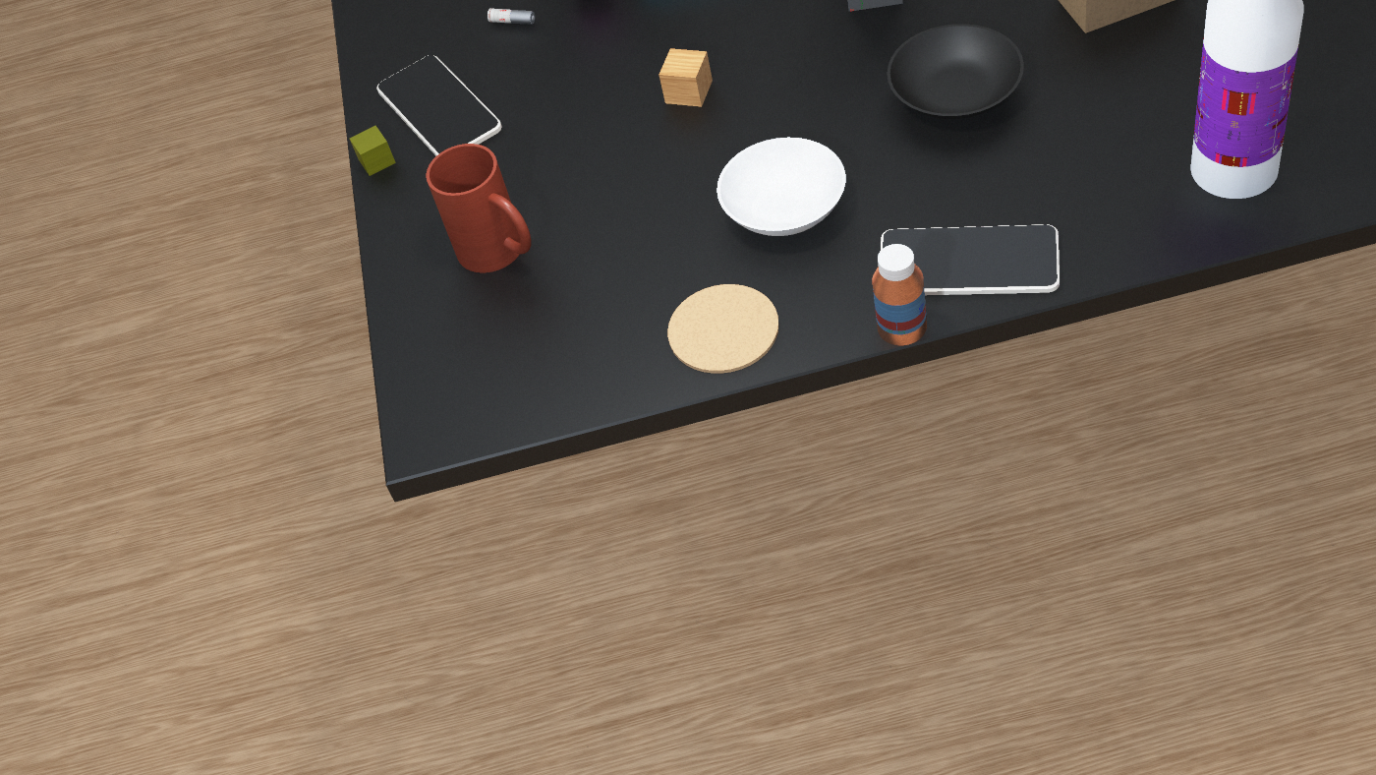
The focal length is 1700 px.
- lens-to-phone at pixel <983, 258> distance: 5.0 feet
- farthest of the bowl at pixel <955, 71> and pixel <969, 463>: pixel <969, 463>
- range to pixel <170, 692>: 7.2 feet
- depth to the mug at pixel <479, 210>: 5.1 feet
